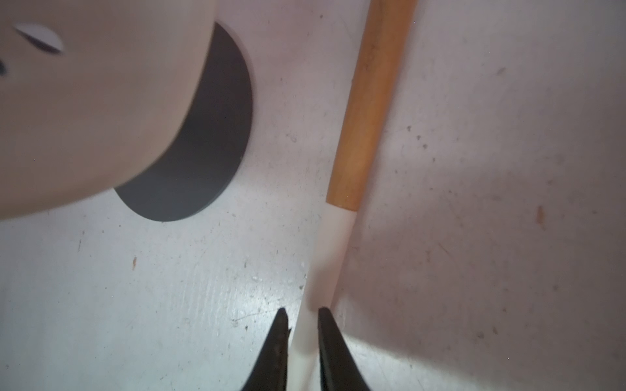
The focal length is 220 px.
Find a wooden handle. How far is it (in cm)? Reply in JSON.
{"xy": [390, 14], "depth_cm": 9.8}
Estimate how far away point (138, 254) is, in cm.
16.9
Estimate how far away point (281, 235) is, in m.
0.132
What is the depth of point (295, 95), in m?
0.132
